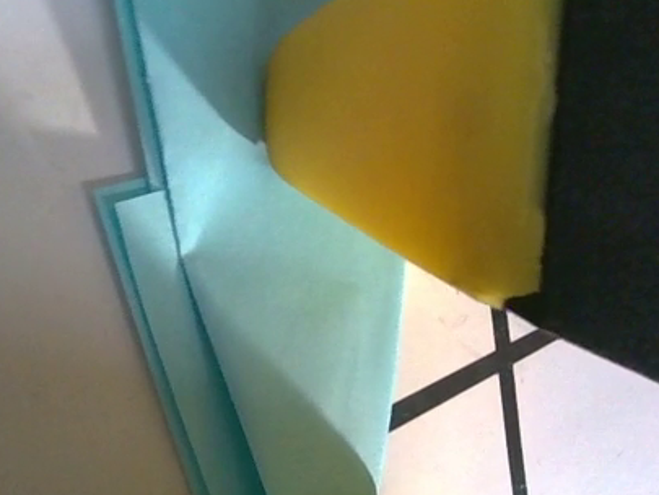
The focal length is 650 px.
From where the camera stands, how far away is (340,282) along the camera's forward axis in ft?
0.281

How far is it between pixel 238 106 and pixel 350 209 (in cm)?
2.1

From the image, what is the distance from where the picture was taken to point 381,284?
0.294ft

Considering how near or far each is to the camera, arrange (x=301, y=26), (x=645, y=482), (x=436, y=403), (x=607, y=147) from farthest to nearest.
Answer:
(x=645, y=482)
(x=436, y=403)
(x=301, y=26)
(x=607, y=147)

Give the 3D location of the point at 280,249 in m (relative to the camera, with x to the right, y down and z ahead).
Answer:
(-0.006, 0.000, 0.080)

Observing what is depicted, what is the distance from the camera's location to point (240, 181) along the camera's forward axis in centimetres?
7.7

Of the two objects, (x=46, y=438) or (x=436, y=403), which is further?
(x=436, y=403)

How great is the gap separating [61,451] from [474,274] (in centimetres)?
4.6

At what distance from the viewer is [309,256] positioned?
0.271 feet

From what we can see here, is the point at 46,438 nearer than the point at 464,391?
Yes

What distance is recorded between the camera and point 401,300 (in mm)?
92

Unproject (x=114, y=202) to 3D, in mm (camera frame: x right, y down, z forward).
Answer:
(-22, -4, 69)

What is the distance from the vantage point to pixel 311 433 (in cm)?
8.3

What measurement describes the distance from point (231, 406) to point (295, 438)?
0.41 inches

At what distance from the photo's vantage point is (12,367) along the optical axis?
0.209 feet

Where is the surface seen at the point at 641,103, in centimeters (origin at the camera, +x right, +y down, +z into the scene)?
(2.3, -1.1, 4.6)

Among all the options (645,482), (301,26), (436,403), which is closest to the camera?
(301,26)

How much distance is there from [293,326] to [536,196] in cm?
4.0

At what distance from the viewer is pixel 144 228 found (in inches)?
2.78

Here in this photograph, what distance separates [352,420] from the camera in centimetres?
8.7

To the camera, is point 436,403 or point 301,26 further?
point 436,403

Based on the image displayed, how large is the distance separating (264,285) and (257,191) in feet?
0.037

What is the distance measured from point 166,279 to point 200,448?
0.067 ft
